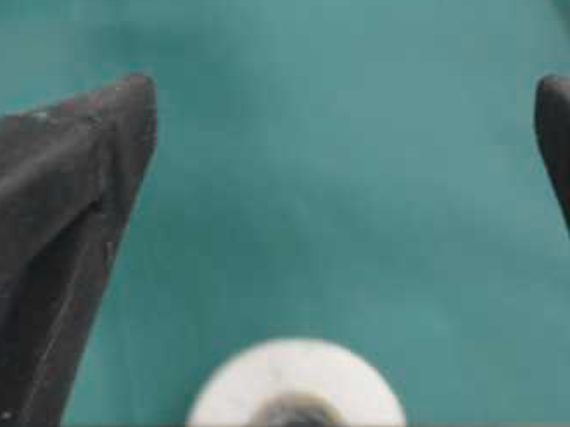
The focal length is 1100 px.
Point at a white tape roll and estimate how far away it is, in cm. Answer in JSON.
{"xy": [278, 382], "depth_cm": 39.1}
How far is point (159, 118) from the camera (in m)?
0.487
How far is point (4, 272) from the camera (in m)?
0.108
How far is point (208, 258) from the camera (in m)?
0.444
